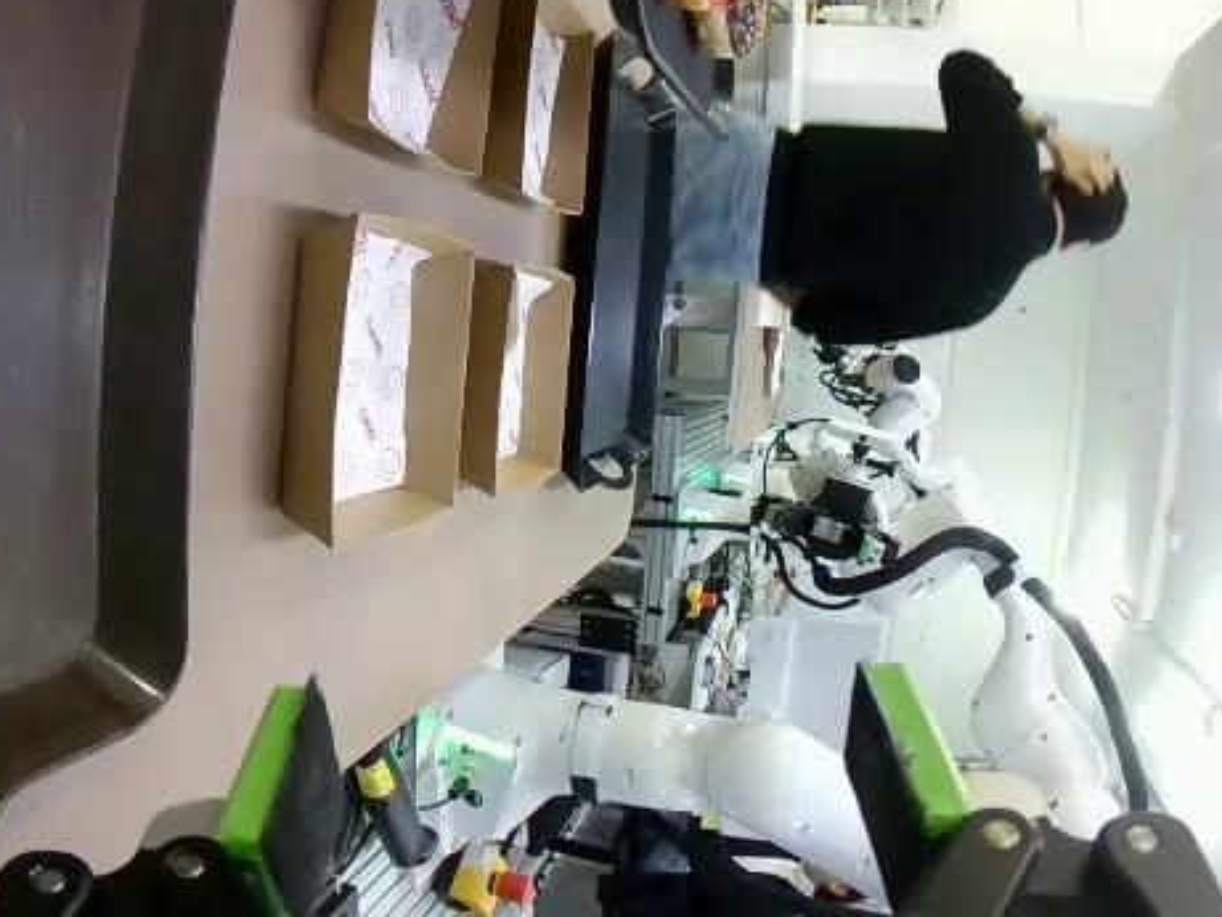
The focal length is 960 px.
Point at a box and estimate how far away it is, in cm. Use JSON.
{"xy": [438, 306], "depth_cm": 51.6}
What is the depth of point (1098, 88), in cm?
380.0
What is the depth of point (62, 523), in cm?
26.9
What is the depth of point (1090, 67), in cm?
380.7
